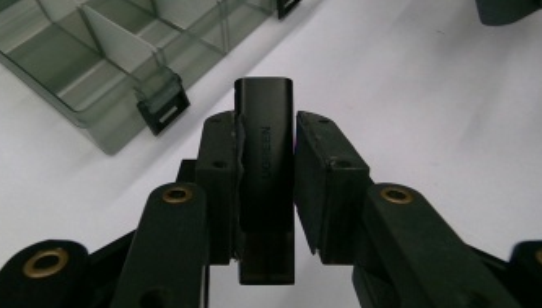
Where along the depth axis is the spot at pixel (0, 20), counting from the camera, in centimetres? 21.7 centimetres
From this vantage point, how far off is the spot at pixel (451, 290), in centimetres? 5.2 centimetres
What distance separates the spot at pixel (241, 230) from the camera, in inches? 3.6 inches
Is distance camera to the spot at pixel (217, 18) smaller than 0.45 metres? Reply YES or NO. YES
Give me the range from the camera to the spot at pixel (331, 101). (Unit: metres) 0.207 metres
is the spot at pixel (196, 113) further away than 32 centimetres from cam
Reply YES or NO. NO
